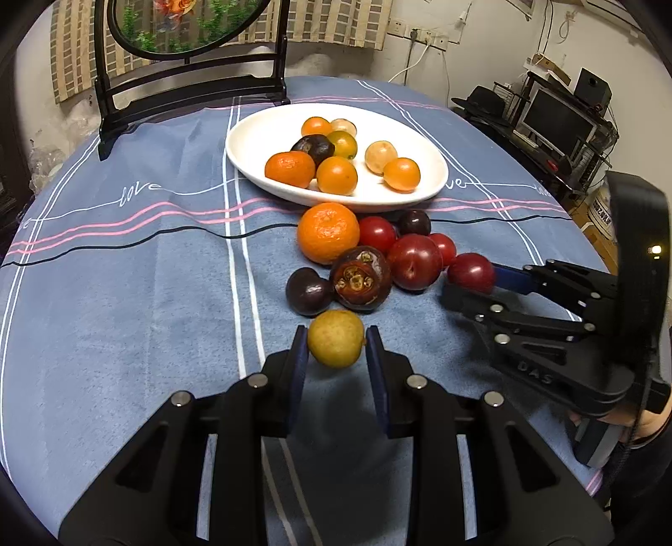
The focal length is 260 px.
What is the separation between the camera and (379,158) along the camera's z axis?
10.07 inches

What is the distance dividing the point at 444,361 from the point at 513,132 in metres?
1.239

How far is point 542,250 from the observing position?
0.798ft

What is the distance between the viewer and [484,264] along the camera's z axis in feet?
0.533

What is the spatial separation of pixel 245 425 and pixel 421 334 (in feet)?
0.458

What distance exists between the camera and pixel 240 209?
0.217m

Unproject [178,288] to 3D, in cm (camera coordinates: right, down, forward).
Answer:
(-11.2, 1.6, 16.0)

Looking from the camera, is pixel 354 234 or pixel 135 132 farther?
pixel 135 132

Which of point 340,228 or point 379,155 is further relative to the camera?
point 379,155

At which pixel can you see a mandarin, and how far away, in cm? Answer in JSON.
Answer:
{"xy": [329, 232], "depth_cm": 17.4}

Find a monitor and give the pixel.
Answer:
(558, 122)

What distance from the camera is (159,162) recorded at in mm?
253

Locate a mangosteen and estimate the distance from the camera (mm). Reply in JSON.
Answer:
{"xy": [360, 278], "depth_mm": 160}

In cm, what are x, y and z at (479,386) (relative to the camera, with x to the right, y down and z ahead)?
(9.9, 8.3, 14.4)

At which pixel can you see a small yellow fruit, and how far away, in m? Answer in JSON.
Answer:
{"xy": [334, 341], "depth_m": 0.104}

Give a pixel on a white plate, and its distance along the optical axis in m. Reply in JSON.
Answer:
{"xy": [251, 142], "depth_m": 0.272}

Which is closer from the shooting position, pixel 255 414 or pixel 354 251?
pixel 255 414

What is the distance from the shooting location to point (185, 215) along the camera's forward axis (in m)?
0.193

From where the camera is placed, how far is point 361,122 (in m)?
0.341

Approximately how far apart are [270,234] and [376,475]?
18.7 cm

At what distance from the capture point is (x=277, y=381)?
0.081 meters

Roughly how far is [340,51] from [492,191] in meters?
0.983
